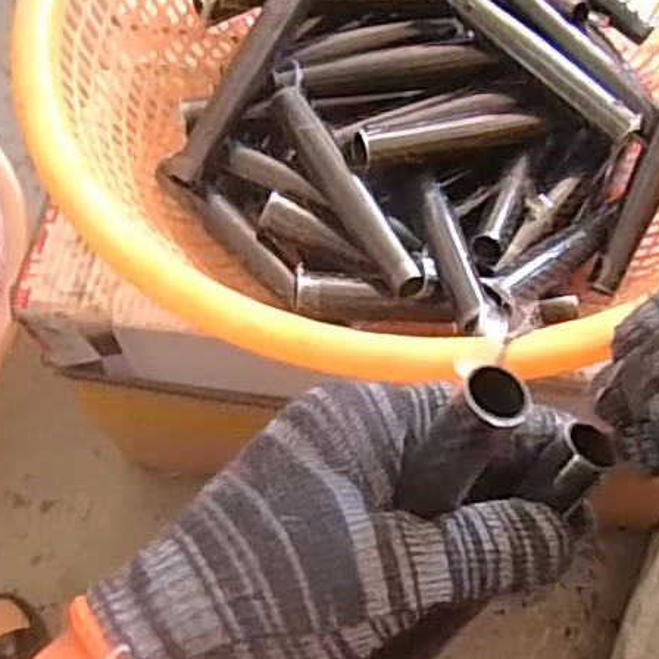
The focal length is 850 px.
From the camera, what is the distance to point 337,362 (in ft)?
1.122

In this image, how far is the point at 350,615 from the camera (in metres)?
0.214

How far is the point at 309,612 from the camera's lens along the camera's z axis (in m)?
0.213

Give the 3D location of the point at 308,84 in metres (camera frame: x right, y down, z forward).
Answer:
(-0.012, -0.140, 0.485)

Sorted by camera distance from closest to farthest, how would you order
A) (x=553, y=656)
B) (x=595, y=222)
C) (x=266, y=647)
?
(x=266, y=647)
(x=595, y=222)
(x=553, y=656)

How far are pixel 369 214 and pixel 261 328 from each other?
0.362 feet

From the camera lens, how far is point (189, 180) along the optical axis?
0.466 m

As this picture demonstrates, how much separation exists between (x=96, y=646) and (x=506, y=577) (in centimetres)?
10.6

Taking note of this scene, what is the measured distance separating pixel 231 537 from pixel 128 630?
0.105 feet

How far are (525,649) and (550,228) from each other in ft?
1.270

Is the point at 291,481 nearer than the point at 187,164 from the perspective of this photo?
Yes

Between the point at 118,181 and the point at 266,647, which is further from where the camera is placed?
the point at 118,181

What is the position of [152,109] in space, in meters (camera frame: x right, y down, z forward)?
(-0.107, -0.134, 0.520)

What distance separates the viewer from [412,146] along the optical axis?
451 millimetres

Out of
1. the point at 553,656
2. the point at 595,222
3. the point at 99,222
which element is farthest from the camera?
the point at 553,656

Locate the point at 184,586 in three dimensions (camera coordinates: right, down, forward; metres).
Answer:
(-0.036, 0.063, 0.216)

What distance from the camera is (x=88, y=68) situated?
1.535 ft

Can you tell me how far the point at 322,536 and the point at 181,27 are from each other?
1.371ft

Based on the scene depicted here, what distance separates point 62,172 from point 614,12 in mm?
355

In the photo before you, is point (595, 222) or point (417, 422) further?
point (595, 222)

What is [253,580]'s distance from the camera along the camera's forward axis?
0.704 feet

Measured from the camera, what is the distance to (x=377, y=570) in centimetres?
21.5

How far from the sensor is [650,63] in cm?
53.5
